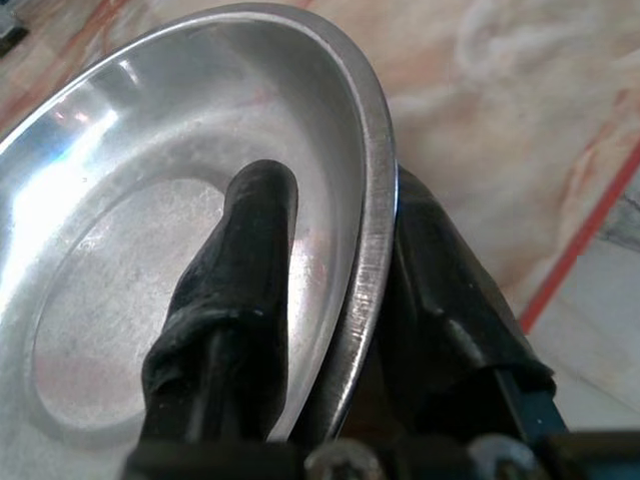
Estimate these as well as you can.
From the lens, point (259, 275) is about 6 cm away.
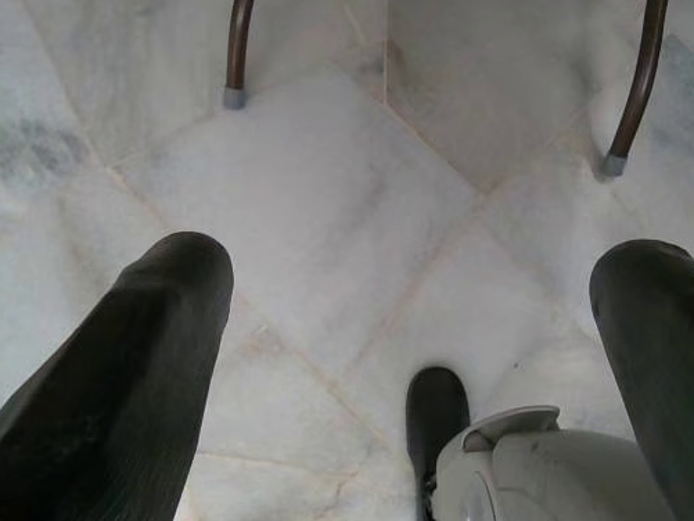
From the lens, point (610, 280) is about 10 cm away.
